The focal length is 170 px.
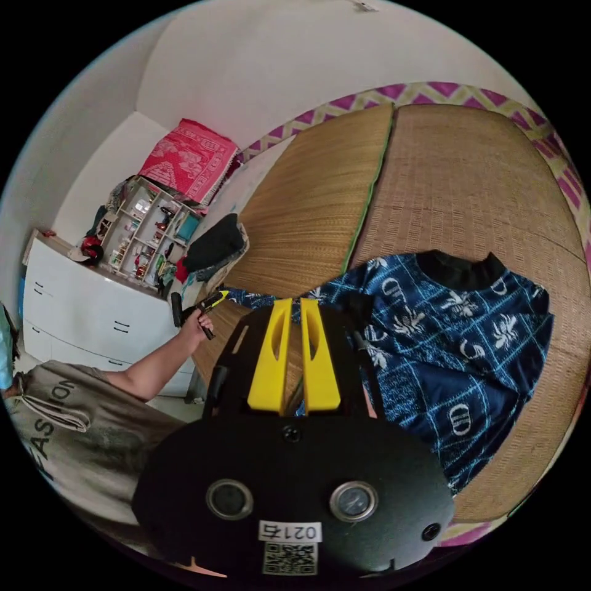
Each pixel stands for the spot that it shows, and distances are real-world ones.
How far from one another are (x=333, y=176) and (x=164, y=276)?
1.82 m

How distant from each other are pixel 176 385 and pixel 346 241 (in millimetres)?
2249

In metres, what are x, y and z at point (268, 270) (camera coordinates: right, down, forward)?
(-0.102, -0.100, 0.570)

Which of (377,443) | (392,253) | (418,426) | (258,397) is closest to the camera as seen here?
(377,443)

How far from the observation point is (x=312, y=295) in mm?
418

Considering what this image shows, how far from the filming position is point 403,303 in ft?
0.96

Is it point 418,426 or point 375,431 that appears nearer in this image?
point 375,431

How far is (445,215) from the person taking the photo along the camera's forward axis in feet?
0.94

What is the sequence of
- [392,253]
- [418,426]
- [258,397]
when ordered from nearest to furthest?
[258,397]
[418,426]
[392,253]

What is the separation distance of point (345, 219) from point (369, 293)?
236 millimetres

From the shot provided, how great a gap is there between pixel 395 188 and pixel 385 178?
6.4 cm

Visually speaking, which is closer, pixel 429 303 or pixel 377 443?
pixel 377 443

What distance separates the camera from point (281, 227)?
612mm

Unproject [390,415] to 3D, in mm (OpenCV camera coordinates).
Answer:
(164, 204, 244)

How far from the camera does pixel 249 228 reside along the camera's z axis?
77.5 centimetres

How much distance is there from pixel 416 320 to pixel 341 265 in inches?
8.43

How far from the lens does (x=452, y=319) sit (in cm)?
22.9

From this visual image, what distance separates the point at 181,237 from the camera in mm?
1628

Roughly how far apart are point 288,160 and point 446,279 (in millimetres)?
1061

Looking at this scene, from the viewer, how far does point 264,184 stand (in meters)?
0.89

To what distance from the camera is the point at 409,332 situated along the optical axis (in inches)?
10.58

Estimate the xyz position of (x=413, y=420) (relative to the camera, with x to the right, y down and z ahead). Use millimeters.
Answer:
(198, 206, 217)
